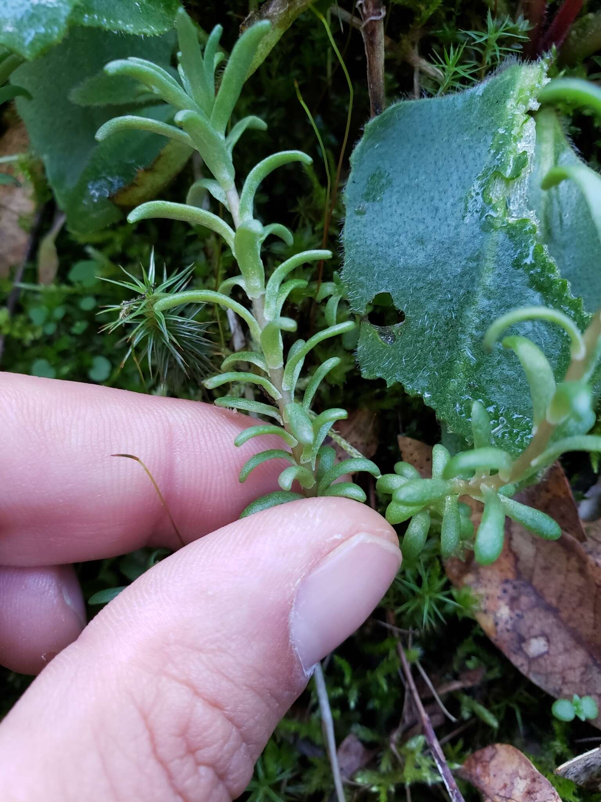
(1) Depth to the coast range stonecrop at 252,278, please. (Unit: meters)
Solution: Depth: 0.093 meters.
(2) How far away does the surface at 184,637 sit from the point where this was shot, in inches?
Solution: It's roughly 3.6 inches from the lens.
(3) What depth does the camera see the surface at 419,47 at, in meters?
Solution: I'd say 0.114 meters.
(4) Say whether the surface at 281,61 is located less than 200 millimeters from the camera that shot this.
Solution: yes
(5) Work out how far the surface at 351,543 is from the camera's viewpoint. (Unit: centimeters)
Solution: Roughly 9.3 centimeters.
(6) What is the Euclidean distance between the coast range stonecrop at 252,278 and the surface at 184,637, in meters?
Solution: I'd say 0.041 meters.
